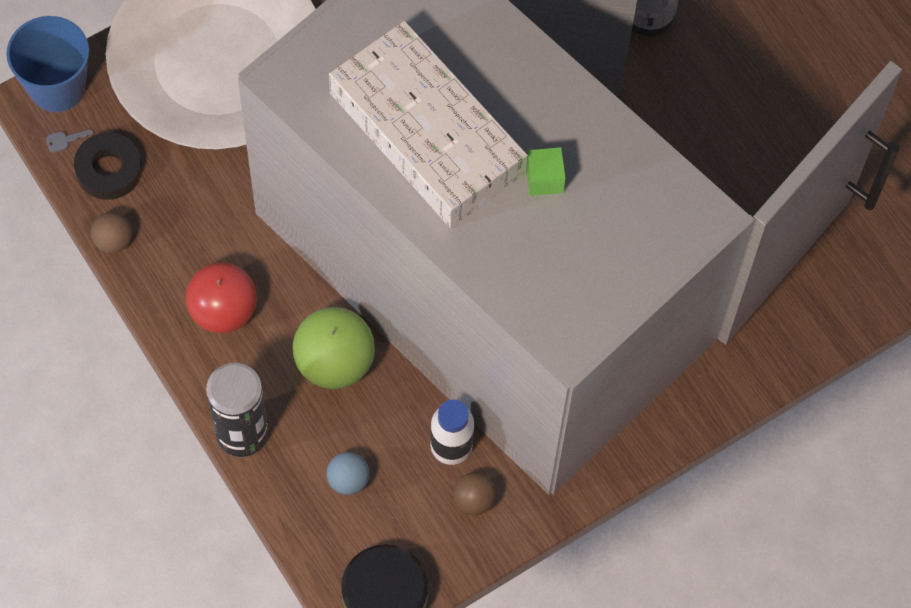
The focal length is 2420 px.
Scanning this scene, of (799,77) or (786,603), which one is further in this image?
(786,603)

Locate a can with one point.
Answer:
(238, 409)

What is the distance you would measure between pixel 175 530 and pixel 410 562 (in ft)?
2.924

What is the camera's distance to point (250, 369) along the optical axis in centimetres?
233.6

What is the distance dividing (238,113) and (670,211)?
57.2 centimetres

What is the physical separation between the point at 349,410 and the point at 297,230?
0.626ft

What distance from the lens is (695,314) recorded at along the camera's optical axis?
2.325 m

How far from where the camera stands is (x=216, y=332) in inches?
97.21

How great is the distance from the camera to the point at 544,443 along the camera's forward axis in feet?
7.613

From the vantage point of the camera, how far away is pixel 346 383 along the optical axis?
2.429 metres

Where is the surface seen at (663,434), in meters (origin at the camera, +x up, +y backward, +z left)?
(-0.133, -2.458, -0.212)

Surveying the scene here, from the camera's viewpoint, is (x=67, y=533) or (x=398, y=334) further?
(x=67, y=533)

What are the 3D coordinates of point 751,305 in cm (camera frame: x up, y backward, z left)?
(-0.2, -246.8, -30.3)

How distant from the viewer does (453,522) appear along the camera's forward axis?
95.16 inches

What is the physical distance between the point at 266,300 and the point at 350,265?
137 mm

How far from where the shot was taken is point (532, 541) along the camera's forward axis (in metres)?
2.411

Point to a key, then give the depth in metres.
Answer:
[64, 140], 2.570 metres

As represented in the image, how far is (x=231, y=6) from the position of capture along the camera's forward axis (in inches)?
103.75
